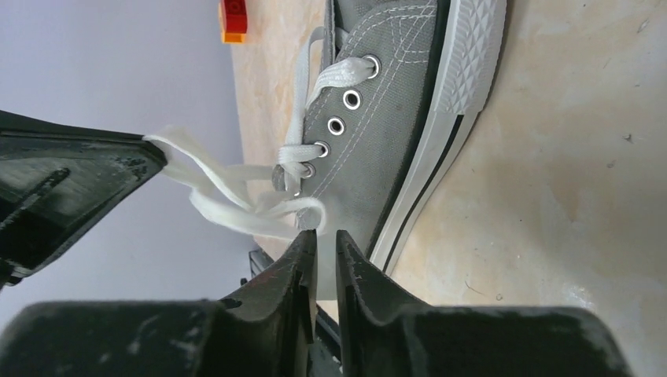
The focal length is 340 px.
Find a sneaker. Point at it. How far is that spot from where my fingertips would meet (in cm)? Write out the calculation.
Where the fingertips would meet: pixel (324, 237), depth ~ 14.9 cm
Sneaker: pixel (383, 119), depth ~ 14.1 cm
Forward = object depth - fingertip depth = 14.1 - 14.9 = -0.8 cm
Right of the fingertips ~ 2.5 cm
Down from the fingertips ~ -5.0 cm
Total distance = sqrt(forward**2 + right**2 + down**2) = sqrt((-0.8)**2 + 2.5**2 + (-5.0)**2) = 5.6 cm
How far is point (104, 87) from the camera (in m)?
0.653
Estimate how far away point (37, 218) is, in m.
0.149
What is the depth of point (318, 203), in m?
0.179
